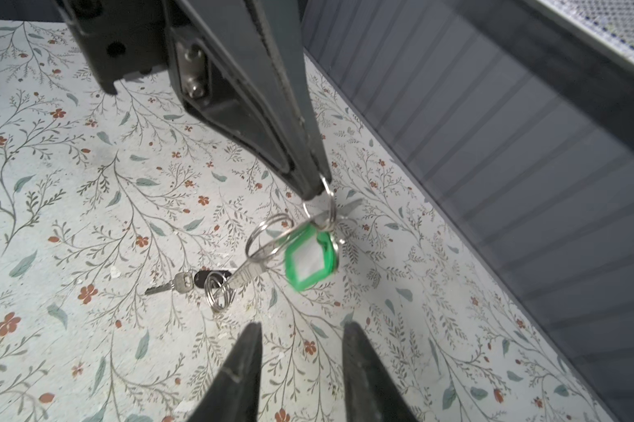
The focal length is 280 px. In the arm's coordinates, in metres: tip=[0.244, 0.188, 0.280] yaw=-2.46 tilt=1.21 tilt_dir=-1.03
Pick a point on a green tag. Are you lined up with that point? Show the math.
Green tag: at (308, 259)
Where the gripper would land if it went straight down: (209, 407)
Error right in the image ≈ 0.003 m
Error up in the image ≈ 0.028 m
Image right, in the arm's axes = (cos(yaw), sin(yaw)) = (cos(-2.46), sin(-2.46)) = (-0.777, -0.630)
Image up, in the arm's axes = (-sin(yaw), cos(yaw)) = (0.630, -0.777)
Move = error right × image right + error up × image up = 0.003 × (-0.777, -0.630) + 0.028 × (0.630, -0.777) = (0.015, -0.024) m
Goal = tip + move = (0.244, 0.188) + (0.015, -0.024) = (0.259, 0.164) m
Length of the move = √(0.015² + (-0.024)²) = 0.028 m
Lined up (within 0.02 m)? 0.028 ≥ 0.02, so no
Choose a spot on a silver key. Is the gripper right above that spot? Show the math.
Silver key: at (180, 284)
Where the gripper would land if it went straight down: (209, 407)
Error right in the image ≈ -0.059 m
Error up in the image ≈ 0.112 m
Image right, in the arm's axes = (cos(yaw), sin(yaw)) = (cos(-2.46), sin(-2.46)) = (-0.777, -0.630)
Image up, in the arm's axes = (-sin(yaw), cos(yaw)) = (0.630, -0.777)
Move = error right × image right + error up × image up = -0.059 × (-0.777, -0.630) + 0.112 × (0.630, -0.777) = (0.116, -0.050) m
Goal = tip + move = (0.244, 0.188) + (0.116, -0.050) = (0.360, 0.138) m
Length of the move = √(0.116² + (-0.050)²) = 0.126 m
Lined up (within 0.02 m)? 0.126 ≥ 0.02, so no
